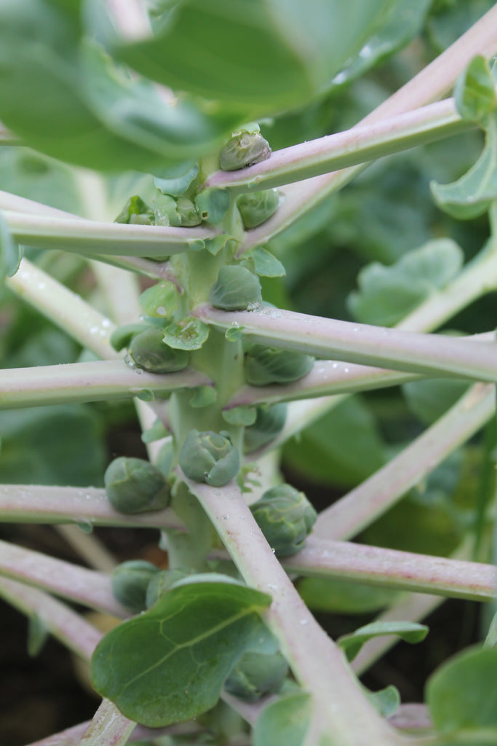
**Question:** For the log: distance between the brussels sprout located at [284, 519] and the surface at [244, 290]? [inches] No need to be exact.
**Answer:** 4

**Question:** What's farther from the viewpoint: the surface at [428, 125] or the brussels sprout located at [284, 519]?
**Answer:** brussels sprout located at [284, 519]

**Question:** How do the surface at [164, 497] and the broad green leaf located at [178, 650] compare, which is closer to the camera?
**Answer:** broad green leaf located at [178, 650]

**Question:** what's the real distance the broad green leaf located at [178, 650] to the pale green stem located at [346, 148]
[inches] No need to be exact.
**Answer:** 7

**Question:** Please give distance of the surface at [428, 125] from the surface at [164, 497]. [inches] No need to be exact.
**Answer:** 8

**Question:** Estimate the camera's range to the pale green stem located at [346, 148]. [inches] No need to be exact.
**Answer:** 15

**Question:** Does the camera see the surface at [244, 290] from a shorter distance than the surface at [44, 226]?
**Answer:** No

